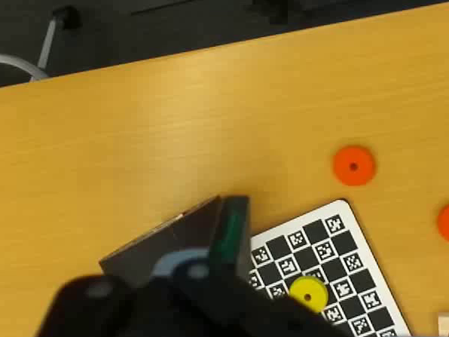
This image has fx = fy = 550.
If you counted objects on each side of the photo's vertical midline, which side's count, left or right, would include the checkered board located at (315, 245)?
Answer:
right
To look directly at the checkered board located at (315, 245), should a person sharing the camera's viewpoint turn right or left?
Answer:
right
